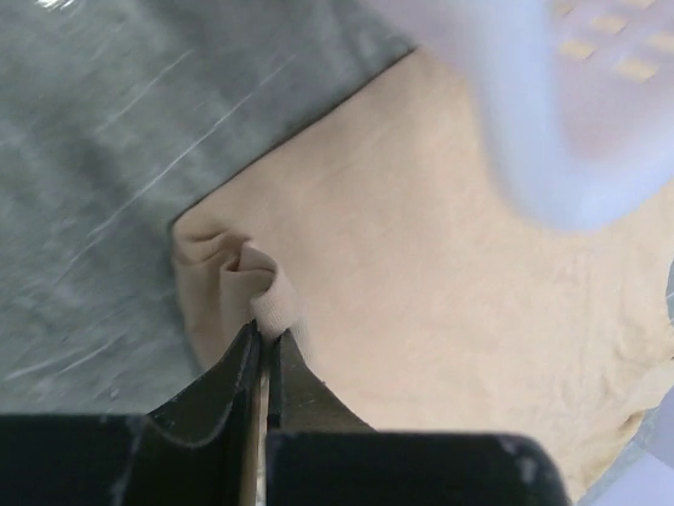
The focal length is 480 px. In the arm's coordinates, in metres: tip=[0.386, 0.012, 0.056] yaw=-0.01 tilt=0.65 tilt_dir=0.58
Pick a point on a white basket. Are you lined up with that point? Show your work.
White basket: at (570, 67)
Spot straight below the gripper: (239, 303)
Gap right in the image ≈ 0.054 m
Gap up in the image ≈ 0.080 m
Image right, in the arm's axes = (cos(yaw), sin(yaw)) = (cos(-0.01), sin(-0.01)) = (1.000, -0.010)
Image up, in the arm's axes = (-sin(yaw), cos(yaw)) = (0.010, 1.000)
Move = gap right × image right + gap up × image up = 0.054 × (1.000, -0.010) + 0.080 × (0.010, 1.000) = (0.055, 0.079) m
Target = tip + move = (0.386, 0.012) + (0.055, 0.079) = (0.441, 0.091) m
Distance to move = √(0.055² + 0.079²) = 0.096 m
Lined up (within 0.02 m)? 0.096 ≥ 0.02, so no
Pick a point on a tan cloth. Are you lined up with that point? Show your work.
Tan cloth: at (458, 316)
Spot straight below the gripper: (239, 303)
Gap right in the image ≈ 0.151 m
Gap up in the image ≈ -0.072 m
Image right, in the arm's axes = (cos(yaw), sin(yaw)) = (cos(-0.01), sin(-0.01)) = (1.000, -0.010)
Image up, in the arm's axes = (-sin(yaw), cos(yaw)) = (0.010, 1.000)
Move = gap right × image right + gap up × image up = 0.151 × (1.000, -0.010) + (-0.072) × (0.010, 1.000) = (0.150, -0.074) m
Target = tip + move = (0.386, 0.012) + (0.150, -0.074) = (0.536, -0.062) m
Distance to move = √(0.150² + (-0.074)²) = 0.167 m
Lined up (within 0.02 m)? 0.167 ≥ 0.02, so no
